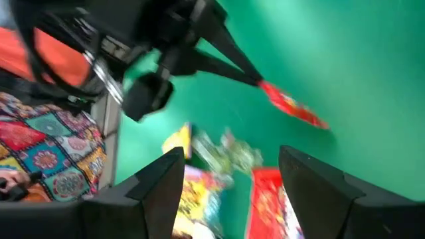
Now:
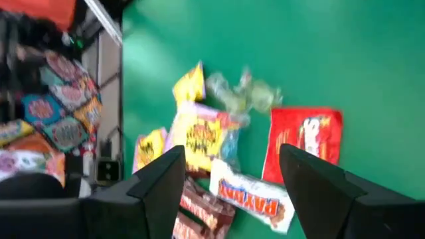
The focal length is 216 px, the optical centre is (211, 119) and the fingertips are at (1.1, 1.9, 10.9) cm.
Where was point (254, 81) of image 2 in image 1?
[235, 141]
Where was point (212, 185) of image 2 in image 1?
out of view
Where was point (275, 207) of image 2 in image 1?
out of view
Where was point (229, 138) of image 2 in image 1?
[212, 200]
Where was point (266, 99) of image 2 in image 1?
[247, 159]
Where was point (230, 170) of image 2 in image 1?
[212, 235]
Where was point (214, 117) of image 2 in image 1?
[198, 177]
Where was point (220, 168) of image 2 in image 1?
[201, 233]
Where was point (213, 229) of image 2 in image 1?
out of view
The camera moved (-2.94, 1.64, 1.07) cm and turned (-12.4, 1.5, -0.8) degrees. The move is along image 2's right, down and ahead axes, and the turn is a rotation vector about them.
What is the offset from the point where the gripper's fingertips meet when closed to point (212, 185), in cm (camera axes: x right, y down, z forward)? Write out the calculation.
In image 1: out of view, so can't triangulate
Depth by eye: about 25.8 cm
Right of the camera = (x - centre x) * depth / focal length = (212 - 211) * 25.8 / 216 = 0.1 cm
Down from the camera = (y - centre y) * depth / focal length = (185 - 119) * 25.8 / 216 = 7.9 cm
From the fingertips = (right, down, depth) - fingertips = (0.1, 7.9, 25.8) - (1.1, 1.9, 10.9) = (-1.0, 6.0, 14.9) cm
If I closed now, would that point be between the fingertips? no
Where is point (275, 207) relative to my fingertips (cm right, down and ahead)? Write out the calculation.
In image 1: out of view, so can't triangulate
Depth by eye: about 21.7 cm
Right of the camera: about 6.5 cm
Down from the camera: about 9.0 cm
From the fingertips = (right, down, depth) - fingertips = (6.5, 9.0, 21.7) - (1.1, 1.9, 10.9) = (5.4, 7.1, 10.8) cm
If I closed now, would that point be between the fingertips? no
